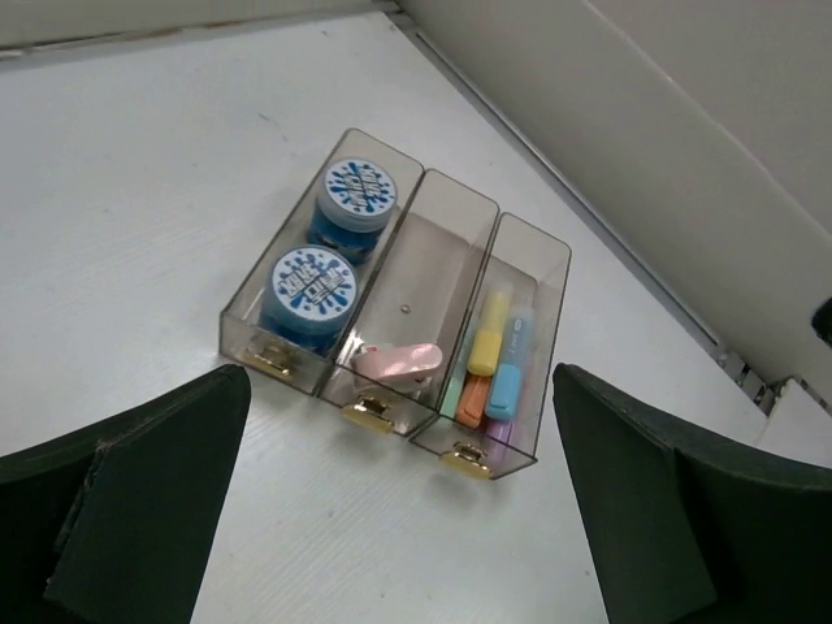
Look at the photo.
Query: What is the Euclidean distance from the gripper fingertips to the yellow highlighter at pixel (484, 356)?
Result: About 27.7cm.
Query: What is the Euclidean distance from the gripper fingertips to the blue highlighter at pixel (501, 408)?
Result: About 26.7cm.
